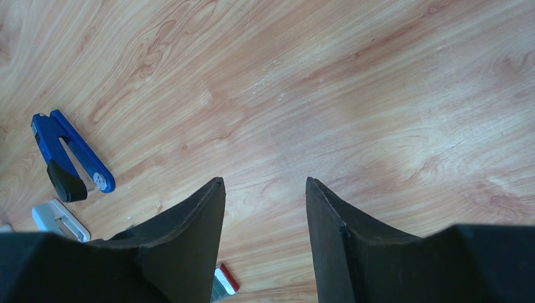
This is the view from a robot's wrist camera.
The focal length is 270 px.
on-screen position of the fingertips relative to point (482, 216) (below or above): above
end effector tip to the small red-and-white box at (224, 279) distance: 232 mm
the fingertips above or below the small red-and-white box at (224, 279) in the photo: above
